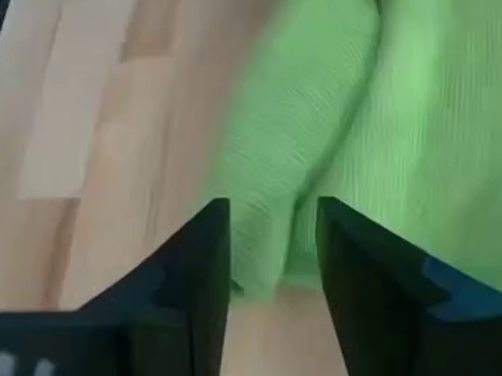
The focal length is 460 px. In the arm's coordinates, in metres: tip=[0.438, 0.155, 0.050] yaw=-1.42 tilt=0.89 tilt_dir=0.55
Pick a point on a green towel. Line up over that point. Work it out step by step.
Green towel: at (481, 125)
Spot straight below the gripper: (329, 254)
Gap right in the picture ≈ 0.053 m
Gap up in the picture ≈ 0.036 m
Picture right, in the arm's axes = (cos(yaw), sin(yaw)) = (cos(-1.42), sin(-1.42)) = (0.150, -0.989)
Picture up, in the arm's axes = (-sin(yaw), cos(yaw)) = (0.989, 0.150)
Move = gap right × picture right + gap up × picture up = 0.053 × (0.150, -0.989) + 0.036 × (0.989, 0.150) = (0.044, -0.047) m
Target = tip + move = (0.438, 0.155) + (0.044, -0.047) = (0.482, 0.108) m
Distance to move = √(0.044² + (-0.047)²) = 0.064 m
Lined up already (within 0.02 m)? 0.064 ≥ 0.02, so no
